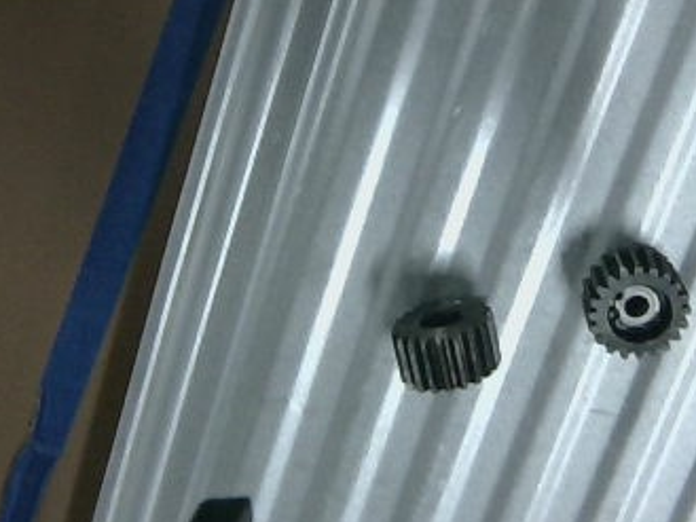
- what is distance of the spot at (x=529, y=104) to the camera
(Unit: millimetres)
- Approximately 199 millimetres.
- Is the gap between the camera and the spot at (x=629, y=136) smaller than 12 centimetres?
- no
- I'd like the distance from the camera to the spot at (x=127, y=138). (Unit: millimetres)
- 215 millimetres, roughly.
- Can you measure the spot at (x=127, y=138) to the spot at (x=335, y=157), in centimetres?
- approx 4 centimetres
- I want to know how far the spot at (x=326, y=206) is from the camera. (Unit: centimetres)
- The spot at (x=326, y=206) sits about 21 centimetres away.
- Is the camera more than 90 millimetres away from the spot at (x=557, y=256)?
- yes
